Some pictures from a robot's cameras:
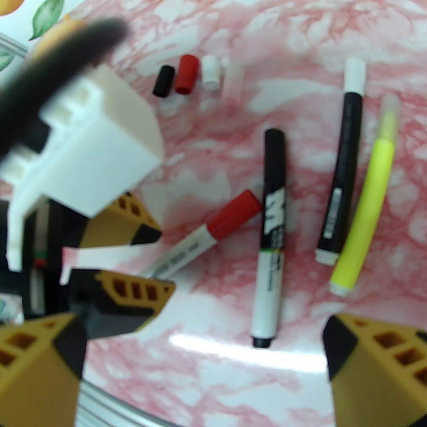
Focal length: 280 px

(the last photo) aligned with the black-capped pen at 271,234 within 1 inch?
no
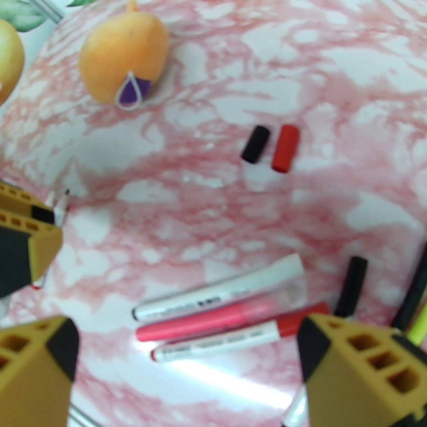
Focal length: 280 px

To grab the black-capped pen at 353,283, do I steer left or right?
Going by the photo, right.
